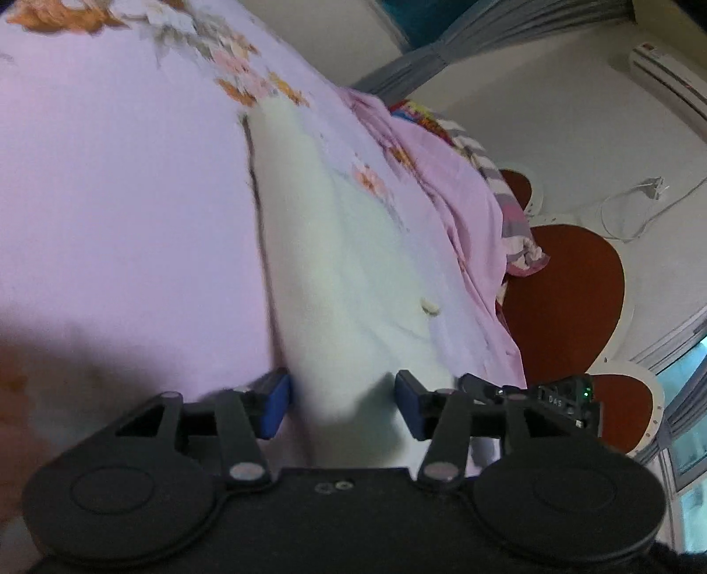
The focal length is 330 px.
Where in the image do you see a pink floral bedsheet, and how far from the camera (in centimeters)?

x=124, y=186, 10 centimeters

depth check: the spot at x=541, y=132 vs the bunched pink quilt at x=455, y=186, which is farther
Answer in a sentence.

Seen from the camera, of the spot at x=541, y=132 and the bunched pink quilt at x=455, y=186 the further one is the spot at x=541, y=132.

